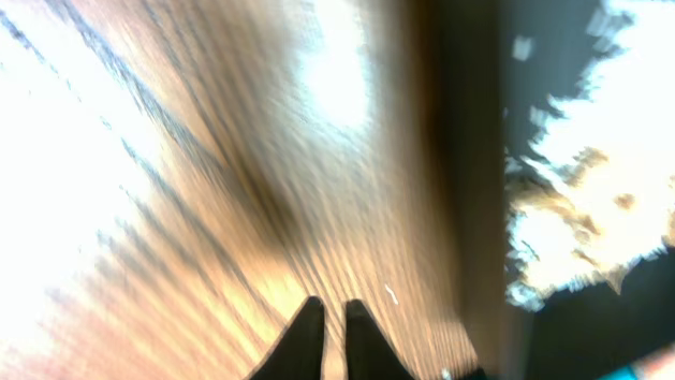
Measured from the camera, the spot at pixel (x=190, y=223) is 0.097 m away.
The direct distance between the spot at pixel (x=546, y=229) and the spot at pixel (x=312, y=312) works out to 0.107 m.
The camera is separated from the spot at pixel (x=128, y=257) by 0.097 m.
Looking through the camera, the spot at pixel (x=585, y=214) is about 0.141 m away.
